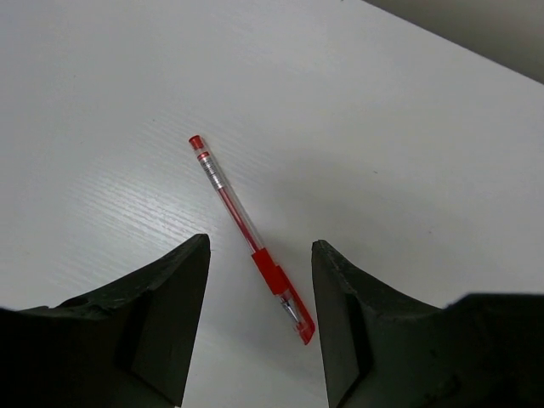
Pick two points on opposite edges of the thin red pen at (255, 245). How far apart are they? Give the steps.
Actual size ≈ 15.1 cm
Opposite edges: (190, 137), (311, 336)
Size in pixels = √((311 − 190)² + (336 − 137)²) = 233 px
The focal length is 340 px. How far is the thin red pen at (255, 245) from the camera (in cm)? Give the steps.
Depth = focal length × actual size / size in pixels = 340 × 15.1 / 233 = 22.0 cm
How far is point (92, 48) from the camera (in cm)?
22.3
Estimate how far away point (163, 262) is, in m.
0.108
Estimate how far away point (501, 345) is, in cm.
3.1
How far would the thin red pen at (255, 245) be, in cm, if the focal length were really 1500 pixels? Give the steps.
Depth = focal length × actual size / size in pixels = 1500 × 15.1 / 233 = 97.2 cm
